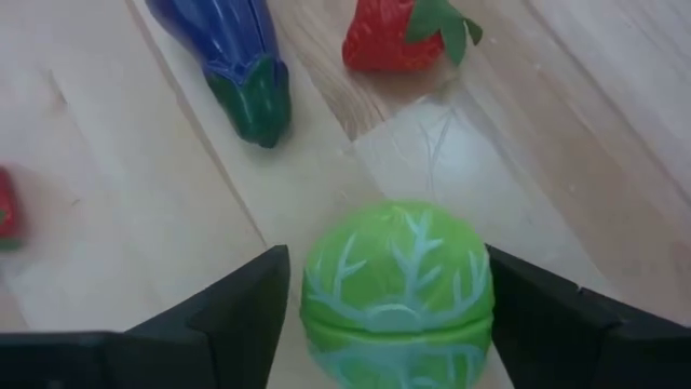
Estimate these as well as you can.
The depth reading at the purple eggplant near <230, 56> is 105 millimeters.
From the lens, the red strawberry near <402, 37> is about 103 millimeters away.
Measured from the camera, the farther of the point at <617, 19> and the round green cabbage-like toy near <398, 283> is the point at <617, 19>.
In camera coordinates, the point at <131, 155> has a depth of 135 millimeters.
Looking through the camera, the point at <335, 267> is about 82 millimeters away.
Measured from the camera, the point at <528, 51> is 121 millimeters away.
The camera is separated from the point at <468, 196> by 117 millimeters.
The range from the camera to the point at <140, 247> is 132 millimeters.
